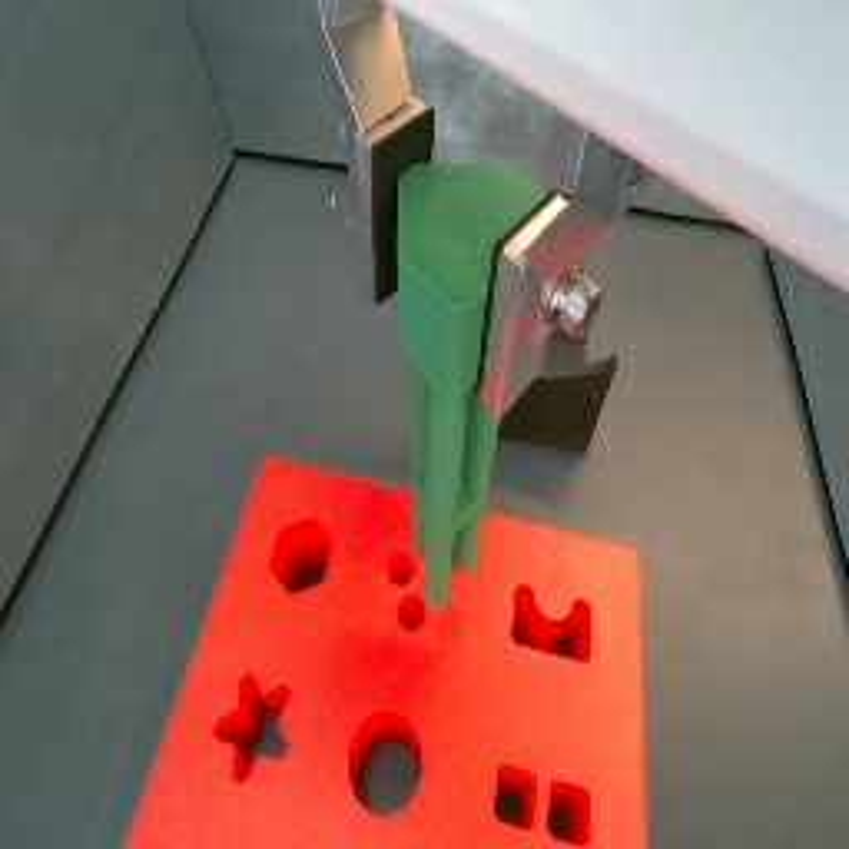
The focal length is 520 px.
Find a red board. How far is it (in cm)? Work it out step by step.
Position in the image: (519, 704)
Endpoints: (194, 654), (638, 654)
Apparent span = 638 - 194 = 444 px
Physical span: about 23.2 cm
Depth = focal length * physical span / apparent span = 520 * 23.2 / 444 = 27.2 cm
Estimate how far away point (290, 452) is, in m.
0.387
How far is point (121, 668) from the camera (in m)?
0.315
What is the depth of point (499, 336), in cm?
12.5
